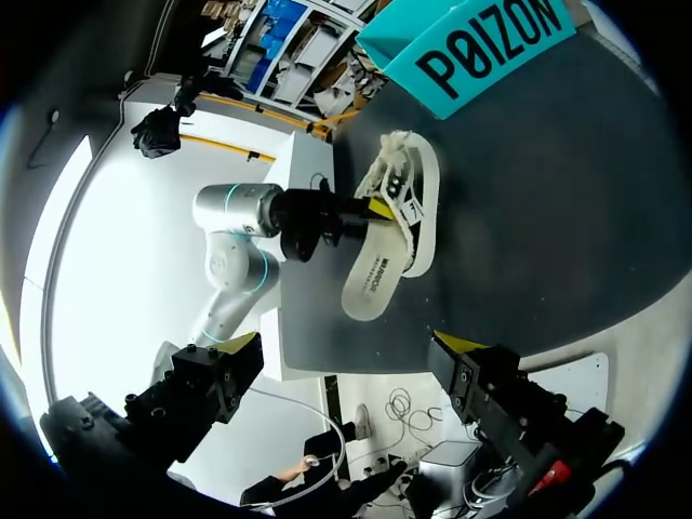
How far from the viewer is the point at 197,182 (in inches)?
59.24

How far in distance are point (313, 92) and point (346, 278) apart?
8.470 feet

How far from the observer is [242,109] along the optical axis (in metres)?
1.73

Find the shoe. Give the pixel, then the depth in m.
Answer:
(428, 203), 0.314 m

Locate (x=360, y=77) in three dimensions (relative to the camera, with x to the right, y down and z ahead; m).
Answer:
(0.103, -1.449, 1.423)

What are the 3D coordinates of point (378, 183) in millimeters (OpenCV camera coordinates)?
(49, -117, 347)

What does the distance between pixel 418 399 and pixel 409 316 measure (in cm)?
105.4

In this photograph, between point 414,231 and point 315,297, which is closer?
point 414,231

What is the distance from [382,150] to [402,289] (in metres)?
0.24

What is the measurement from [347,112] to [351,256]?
87.20 inches

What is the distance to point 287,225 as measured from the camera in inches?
12.57

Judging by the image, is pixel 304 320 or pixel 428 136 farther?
pixel 304 320

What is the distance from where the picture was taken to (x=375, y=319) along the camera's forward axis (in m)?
0.42

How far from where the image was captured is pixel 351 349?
18.17 inches

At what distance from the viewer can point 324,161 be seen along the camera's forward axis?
640mm

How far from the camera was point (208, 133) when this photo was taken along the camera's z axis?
1.60 metres

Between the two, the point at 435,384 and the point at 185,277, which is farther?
the point at 185,277

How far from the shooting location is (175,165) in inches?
55.29
